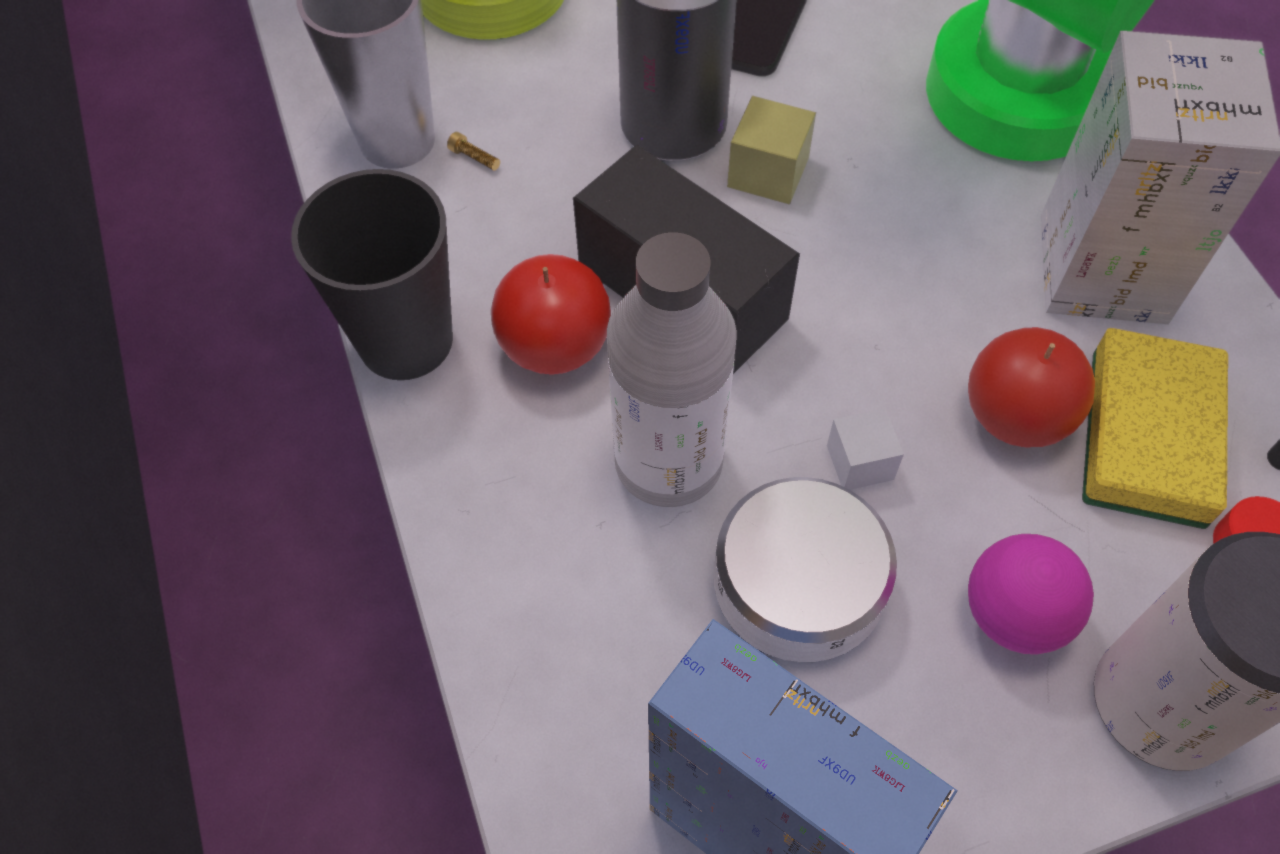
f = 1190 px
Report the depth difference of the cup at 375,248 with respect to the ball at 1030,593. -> 10.6cm
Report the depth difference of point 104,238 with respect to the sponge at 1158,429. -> 90.0cm
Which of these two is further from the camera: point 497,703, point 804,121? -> Point 804,121
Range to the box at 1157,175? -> 56.2cm
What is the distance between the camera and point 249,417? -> 136.5cm
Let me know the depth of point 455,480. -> 61.6cm
